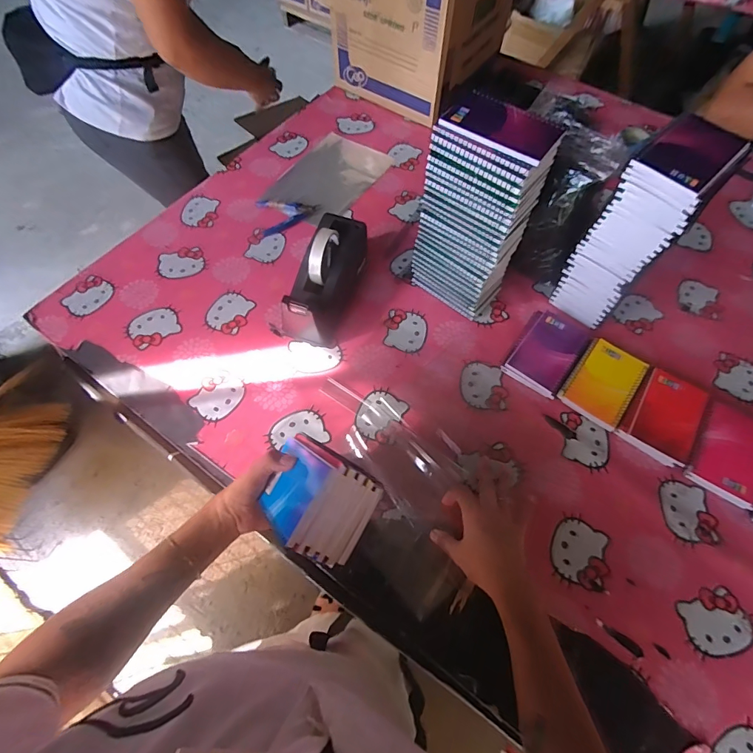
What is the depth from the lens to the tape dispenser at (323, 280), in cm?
66.5
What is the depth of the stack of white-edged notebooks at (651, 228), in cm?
60.5
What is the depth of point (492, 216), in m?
0.566
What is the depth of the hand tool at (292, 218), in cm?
80.2
